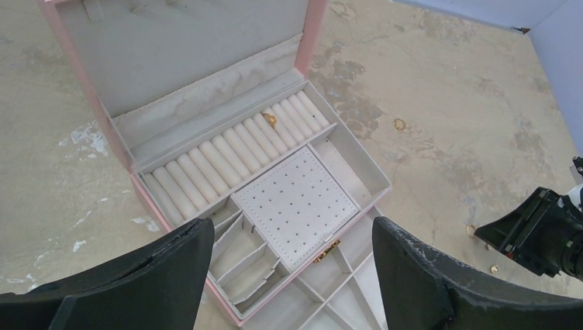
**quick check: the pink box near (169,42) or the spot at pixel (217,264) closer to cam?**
The pink box near (169,42)

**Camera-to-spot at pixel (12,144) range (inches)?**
14.2 inches

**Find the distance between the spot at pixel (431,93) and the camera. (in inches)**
23.4 inches

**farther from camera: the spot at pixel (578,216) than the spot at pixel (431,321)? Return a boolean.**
True

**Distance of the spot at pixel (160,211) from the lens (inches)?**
11.9 inches

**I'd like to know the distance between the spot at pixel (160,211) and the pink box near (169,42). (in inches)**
5.6 inches

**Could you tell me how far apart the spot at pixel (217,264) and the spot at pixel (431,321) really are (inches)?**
11.2 inches

